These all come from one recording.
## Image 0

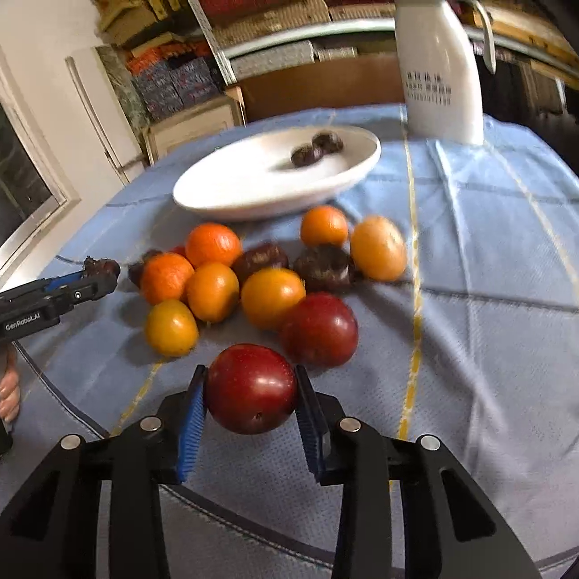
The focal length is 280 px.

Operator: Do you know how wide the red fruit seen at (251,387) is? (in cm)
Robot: 3.7 cm.
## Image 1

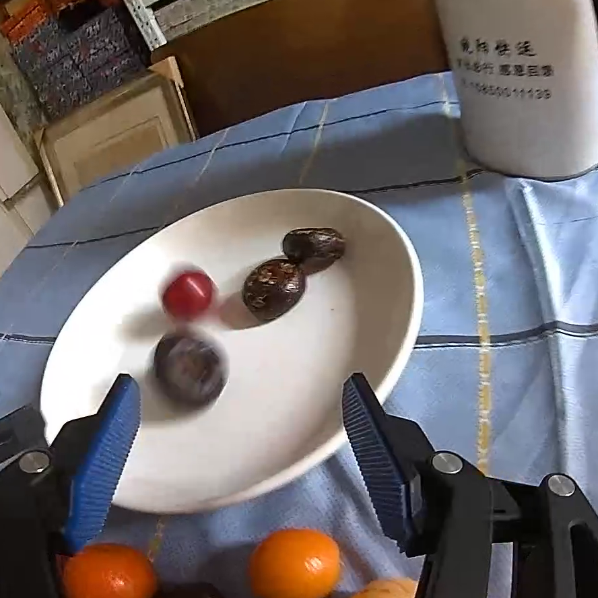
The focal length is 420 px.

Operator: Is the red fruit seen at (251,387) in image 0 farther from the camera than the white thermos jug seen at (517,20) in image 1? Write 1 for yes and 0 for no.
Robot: 0
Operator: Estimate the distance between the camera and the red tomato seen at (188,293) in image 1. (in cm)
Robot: 27.8 cm.
